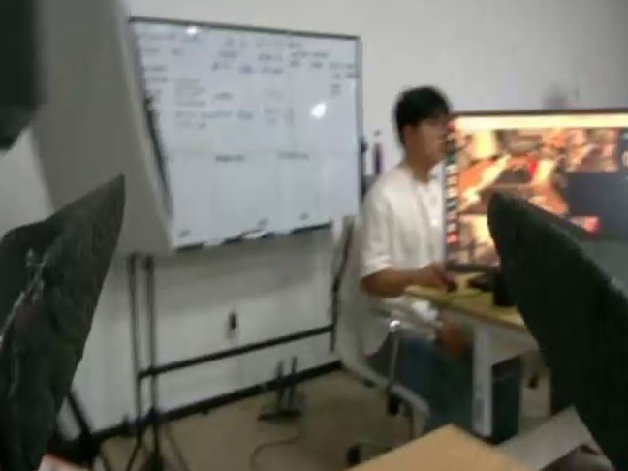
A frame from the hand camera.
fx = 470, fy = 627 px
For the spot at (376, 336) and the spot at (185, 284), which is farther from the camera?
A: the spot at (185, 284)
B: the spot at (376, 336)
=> A
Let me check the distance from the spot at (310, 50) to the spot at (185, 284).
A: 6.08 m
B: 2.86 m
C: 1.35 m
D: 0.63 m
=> C
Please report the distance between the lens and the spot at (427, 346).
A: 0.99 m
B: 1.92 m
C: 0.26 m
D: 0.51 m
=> B
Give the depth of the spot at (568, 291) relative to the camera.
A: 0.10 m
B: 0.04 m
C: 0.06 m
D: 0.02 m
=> A
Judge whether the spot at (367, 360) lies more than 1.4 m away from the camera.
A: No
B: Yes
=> B
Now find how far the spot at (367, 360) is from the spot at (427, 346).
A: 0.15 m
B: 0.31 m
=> B
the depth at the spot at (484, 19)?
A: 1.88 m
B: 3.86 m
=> B
